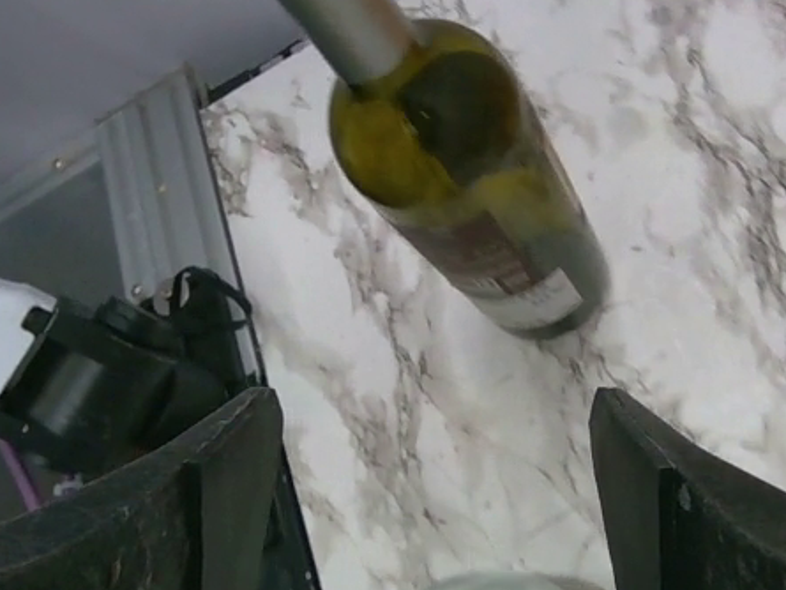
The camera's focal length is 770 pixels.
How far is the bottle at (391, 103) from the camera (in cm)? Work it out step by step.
Actual span ≈ 6.5 cm
Endpoints: (330, 135), (495, 50)
Span in pixels = √((495 − 330)² + (135 − 50)²) = 186 px
Distance from the camera = focal length × actual span ÷ span in pixels = 770 × 6.5 ÷ 186 = 26.9 cm
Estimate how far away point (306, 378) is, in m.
0.481
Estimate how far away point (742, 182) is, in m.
0.423
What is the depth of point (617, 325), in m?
0.422
